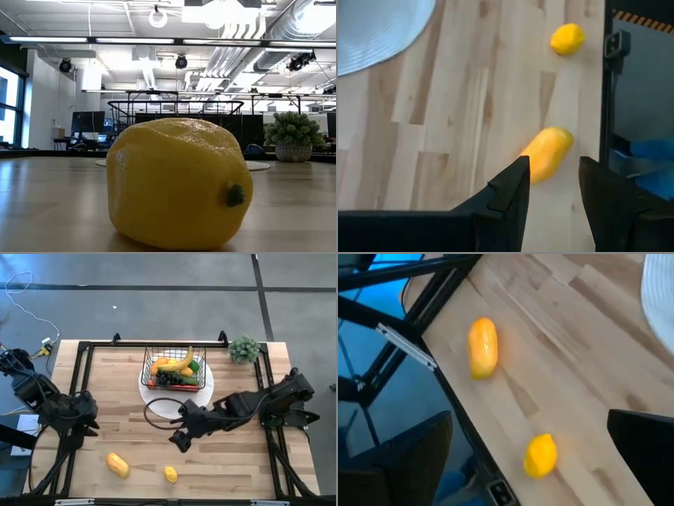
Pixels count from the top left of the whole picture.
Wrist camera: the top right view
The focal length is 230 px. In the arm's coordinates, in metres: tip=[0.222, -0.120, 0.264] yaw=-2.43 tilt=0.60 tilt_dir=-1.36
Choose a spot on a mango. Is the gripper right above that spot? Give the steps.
Mango: at (544, 152)
Spot straight below the gripper: (491, 168)
Error right in the picture ≈ 0.073 m
Error up in the picture ≈ 0.024 m
Picture right, in the arm's axes = (cos(yaw), sin(yaw)) = (cos(-2.43), sin(-2.43)) = (-0.757, -0.653)
Picture up, in the arm's axes = (-sin(yaw), cos(yaw)) = (0.653, -0.757)
Move = error right × picture right + error up × picture up = 0.073 × (-0.757, -0.653) + 0.024 × (0.653, -0.757) = (-0.040, -0.066) m
Target = tip + move = (0.222, -0.120) + (-0.040, -0.066) = (0.182, -0.186) m
Distance to move = √((-0.040)² + (-0.066)²) = 0.077 m
Lined up (within 0.02 m)? 0.077 ≥ 0.02, so no
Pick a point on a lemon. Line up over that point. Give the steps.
Lemon: at (568, 38)
Spot straight below the gripper: (491, 168)
Error right in the picture ≈ 0.120 m
Error up in the picture ≈ 0.227 m
Picture right, in the arm's axes = (cos(yaw), sin(yaw)) = (cos(-2.43), sin(-2.43)) = (-0.757, -0.653)
Picture up, in the arm's axes = (-sin(yaw), cos(yaw)) = (0.653, -0.757)
Move = error right × picture right + error up × picture up = 0.120 × (-0.757, -0.653) + 0.227 × (0.653, -0.757) = (0.057, -0.250) m
Target = tip + move = (0.222, -0.120) + (0.057, -0.250) = (0.279, -0.370) m
Distance to move = √(0.057² + (-0.250)²) = 0.256 m
Already lined up (within 0.02 m)? 0.256 ≥ 0.02, so no
